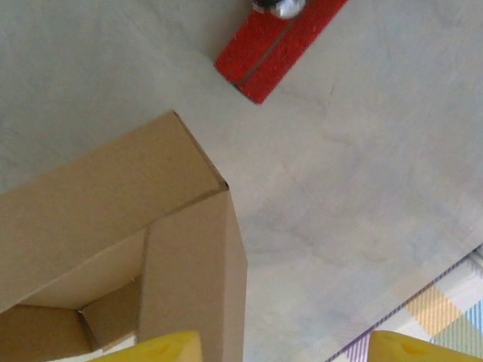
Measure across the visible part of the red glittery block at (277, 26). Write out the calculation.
Physical span ≈ 3.2 cm
Edges: (261, 13), (305, 49)
Span in pixels = sqrt((305 - 261)^2 + (49 - 13)^2) = 57 px
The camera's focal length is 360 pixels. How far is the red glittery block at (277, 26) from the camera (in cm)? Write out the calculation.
Depth = focal length * physical span / span in pixels = 360 * 3.2 / 57 = 20.2 cm
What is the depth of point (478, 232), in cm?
72.2
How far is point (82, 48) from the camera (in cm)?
19.0
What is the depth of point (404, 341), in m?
0.08
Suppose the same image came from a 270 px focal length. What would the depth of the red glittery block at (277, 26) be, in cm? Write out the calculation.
Depth = focal length * physical span / span in pixels = 270 * 3.2 / 57 = 15.2 cm
